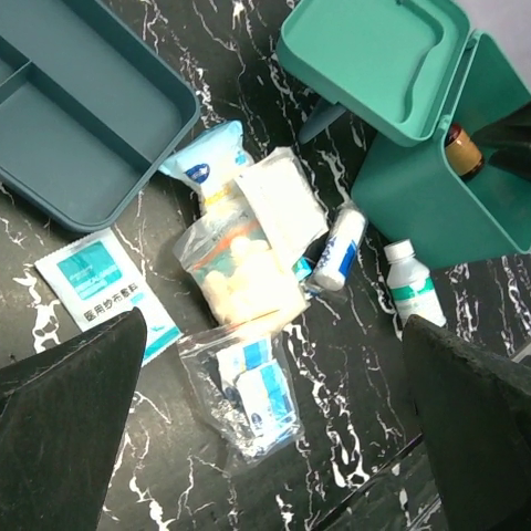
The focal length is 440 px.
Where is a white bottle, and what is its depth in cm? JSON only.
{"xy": [410, 284], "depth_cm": 45.3}
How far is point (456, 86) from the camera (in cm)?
41.2
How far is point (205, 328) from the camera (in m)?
0.356
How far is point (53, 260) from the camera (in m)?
0.296
